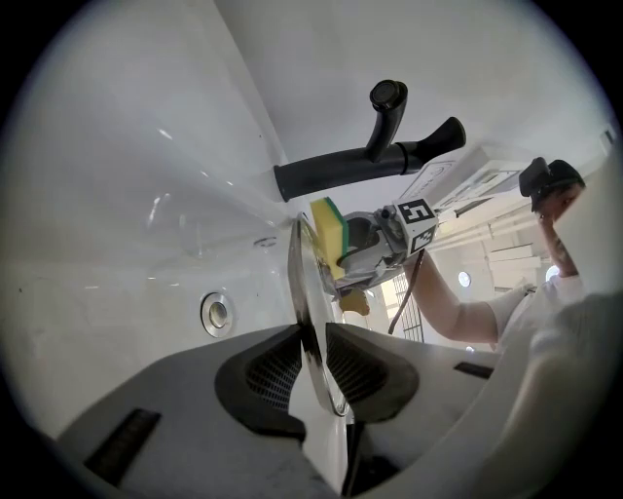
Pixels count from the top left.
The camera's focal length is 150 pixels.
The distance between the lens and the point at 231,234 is 11 cm.
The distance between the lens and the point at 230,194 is 7 cm.
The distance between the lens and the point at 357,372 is 7 cm.
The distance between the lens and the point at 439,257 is 392 cm.
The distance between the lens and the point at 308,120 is 15 cm.
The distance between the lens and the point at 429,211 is 21 cm.
